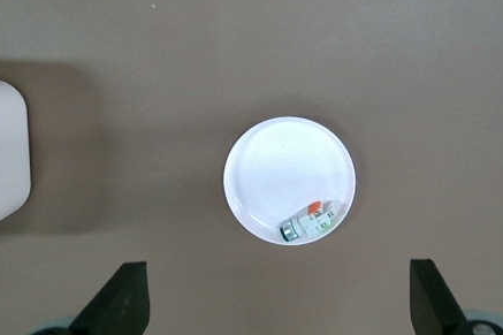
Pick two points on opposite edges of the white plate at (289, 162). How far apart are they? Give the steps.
True size ≈ 18.6 cm
Edges: (223, 181), (355, 181)
Size in pixels = 355 - 223 = 132 px
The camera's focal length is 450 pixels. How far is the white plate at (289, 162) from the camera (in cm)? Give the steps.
Distance = focal length * true size / size in pixels = 450 * 18.6 / 132 = 63.4 cm
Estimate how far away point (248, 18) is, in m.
0.62
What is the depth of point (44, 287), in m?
0.67
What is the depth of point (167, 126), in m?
0.64
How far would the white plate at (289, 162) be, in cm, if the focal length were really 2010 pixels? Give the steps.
Distance = focal length * true size / size in pixels = 2010 * 18.6 / 132 = 283.2 cm
